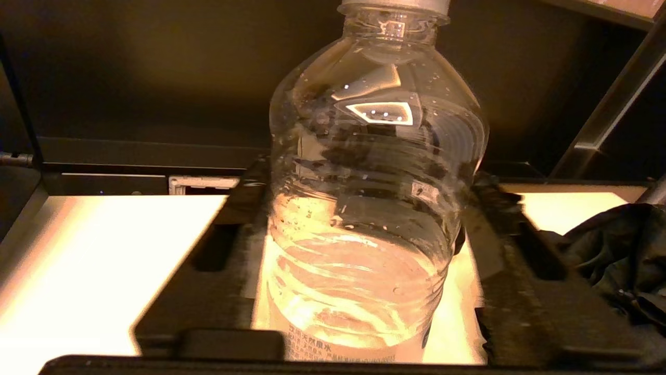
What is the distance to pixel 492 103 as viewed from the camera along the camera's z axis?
488 mm

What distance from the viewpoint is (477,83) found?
0.463 m

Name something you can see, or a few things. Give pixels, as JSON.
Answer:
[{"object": "bottle", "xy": [364, 208]}]
